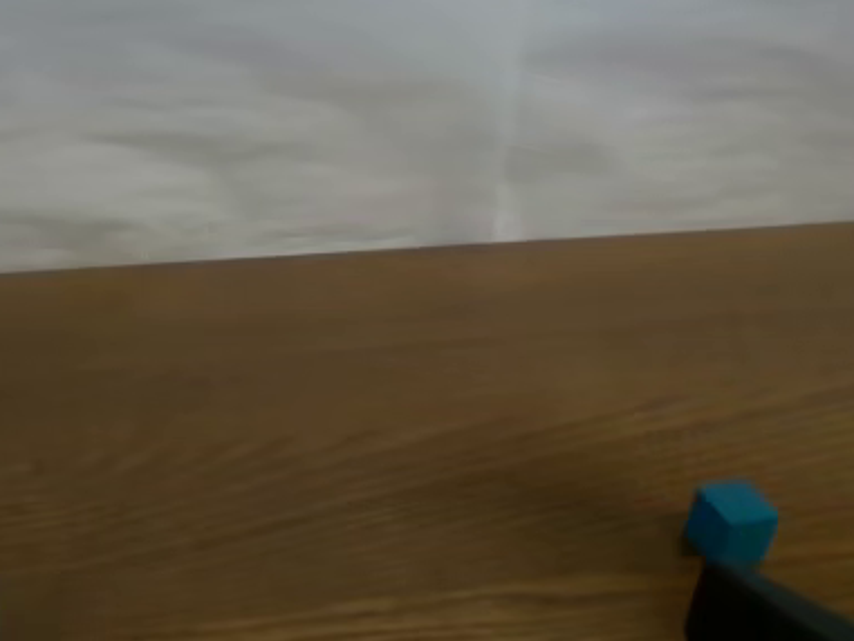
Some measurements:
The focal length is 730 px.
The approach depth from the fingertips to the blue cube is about 19.1 centimeters.
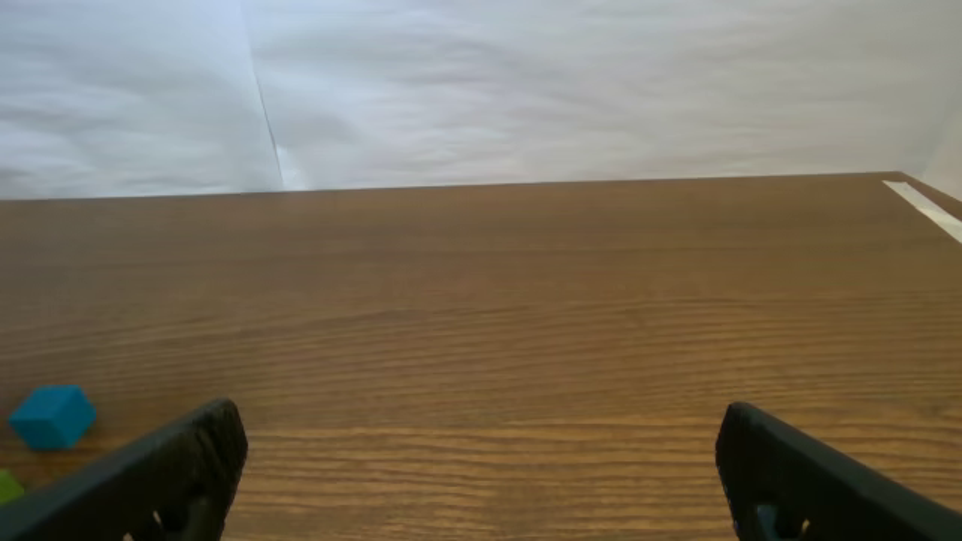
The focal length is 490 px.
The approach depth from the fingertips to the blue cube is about 14.3 centimeters.
